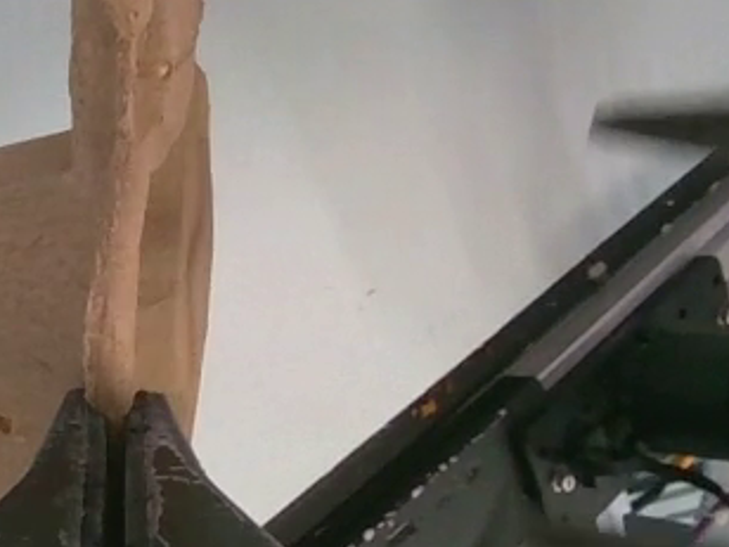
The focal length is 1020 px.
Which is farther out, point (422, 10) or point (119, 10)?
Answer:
Point (422, 10), I'd say.
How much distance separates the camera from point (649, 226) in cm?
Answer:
Roughly 61 centimeters from the viewpoint.
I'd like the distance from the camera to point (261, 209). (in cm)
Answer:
Roughly 41 centimeters.
